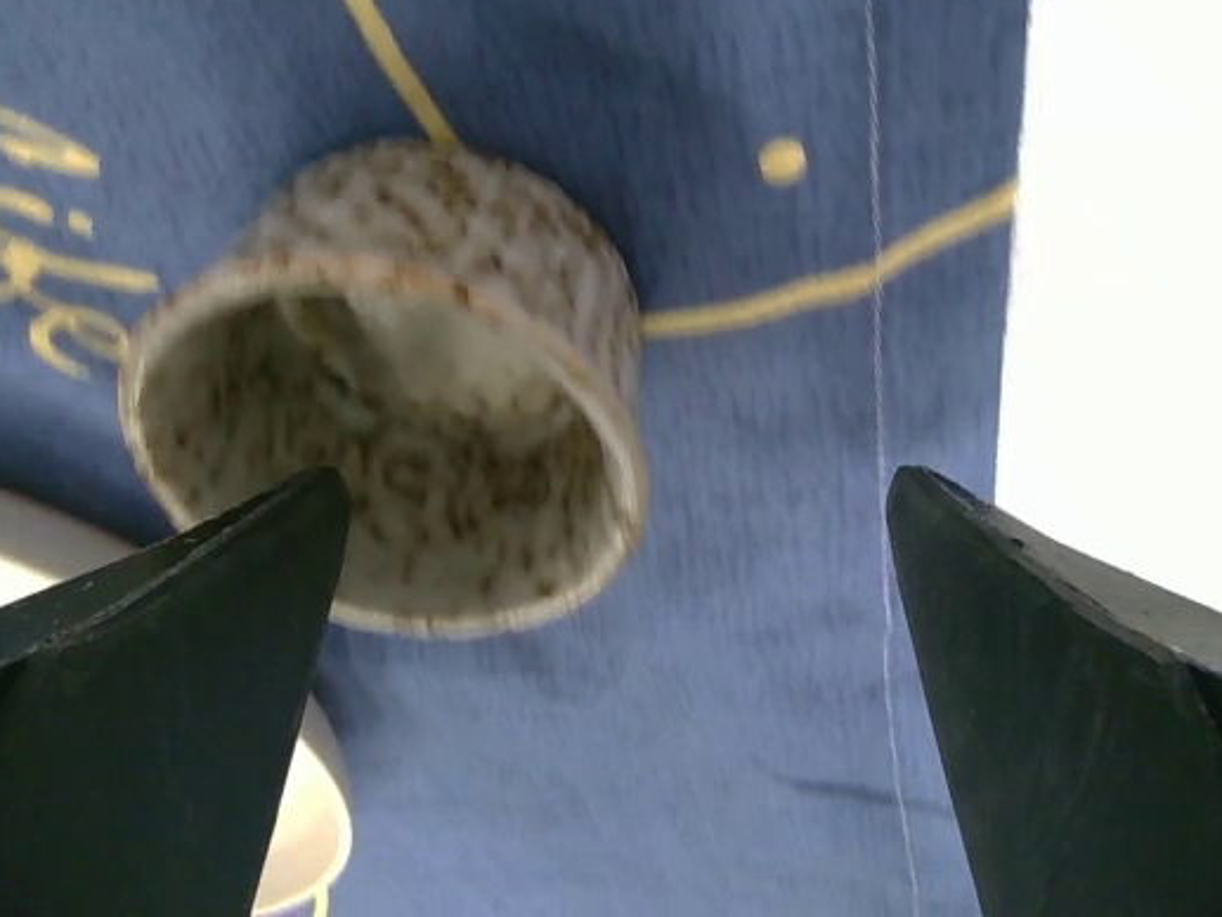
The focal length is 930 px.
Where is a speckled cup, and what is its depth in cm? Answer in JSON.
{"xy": [419, 324], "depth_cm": 15.3}
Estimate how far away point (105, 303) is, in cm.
15.7
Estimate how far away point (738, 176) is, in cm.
13.2
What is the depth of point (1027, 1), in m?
0.11
